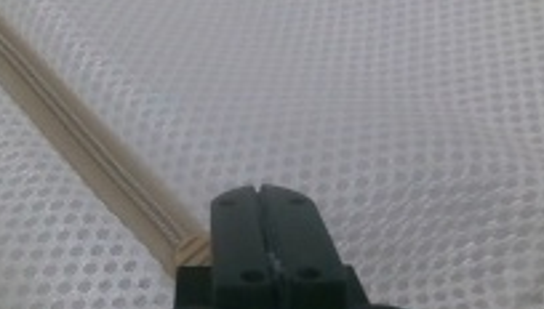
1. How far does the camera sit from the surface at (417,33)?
The surface at (417,33) sits about 19.0 centimeters away.
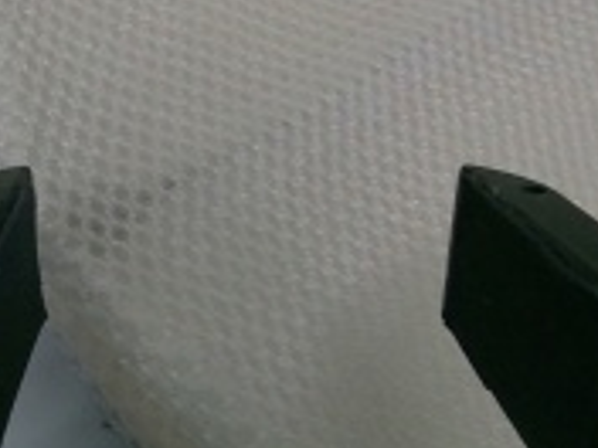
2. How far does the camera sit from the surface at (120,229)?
The surface at (120,229) sits about 15.5 centimeters away.
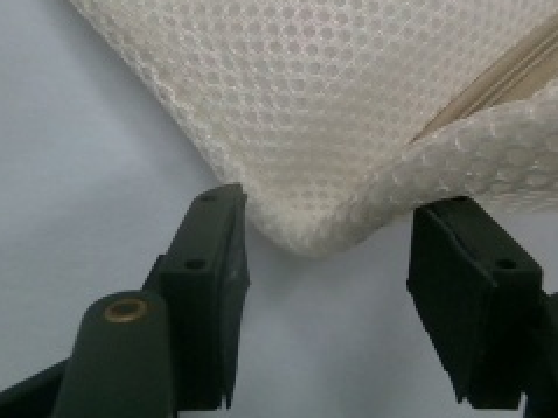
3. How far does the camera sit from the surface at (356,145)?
The surface at (356,145) sits about 12.8 centimeters away.
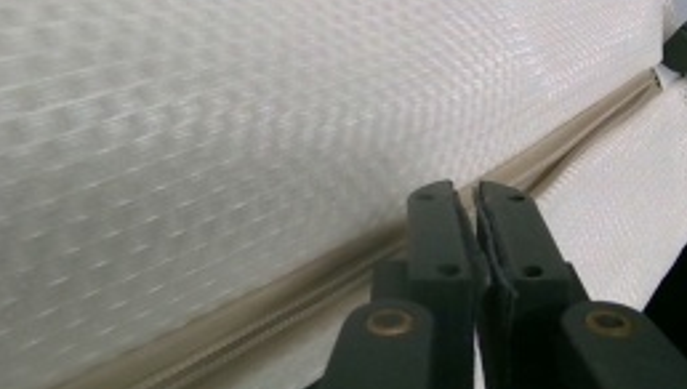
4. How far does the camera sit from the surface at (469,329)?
The surface at (469,329) sits about 7.8 centimeters away.
